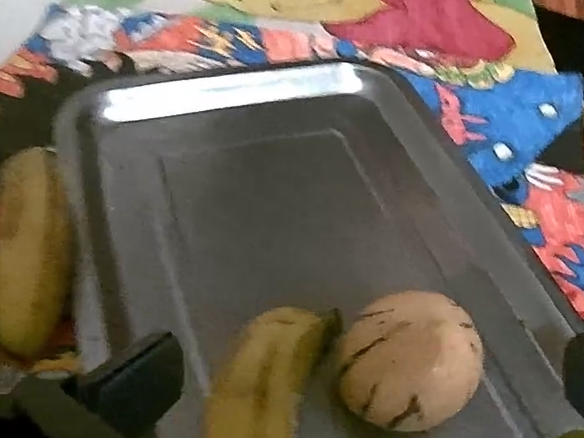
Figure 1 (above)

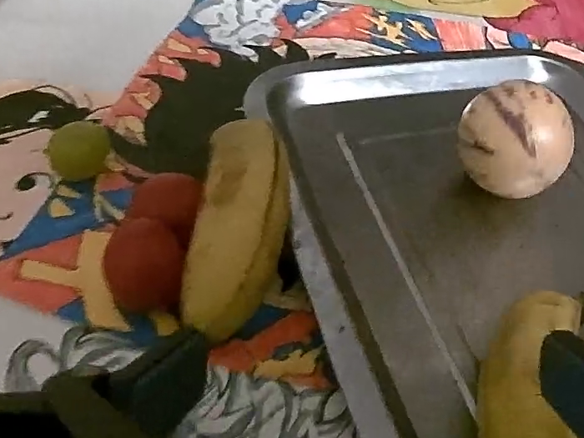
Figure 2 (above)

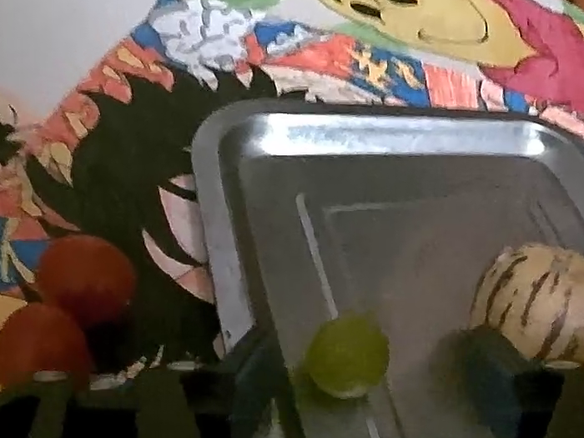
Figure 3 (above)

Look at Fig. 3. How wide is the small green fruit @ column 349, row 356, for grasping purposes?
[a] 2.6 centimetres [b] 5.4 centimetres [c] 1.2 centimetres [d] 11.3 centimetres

[a]

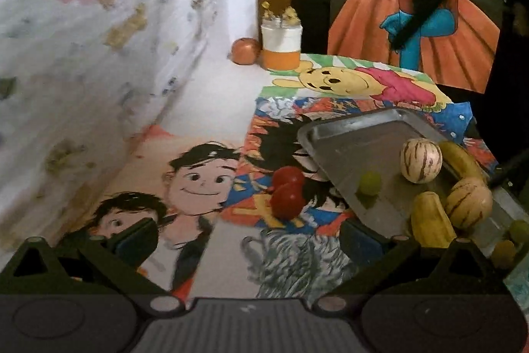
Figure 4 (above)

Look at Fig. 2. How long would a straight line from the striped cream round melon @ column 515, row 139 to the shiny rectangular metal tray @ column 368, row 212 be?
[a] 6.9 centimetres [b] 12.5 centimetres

[a]

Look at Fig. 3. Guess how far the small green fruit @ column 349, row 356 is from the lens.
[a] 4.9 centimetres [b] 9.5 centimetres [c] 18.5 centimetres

[c]

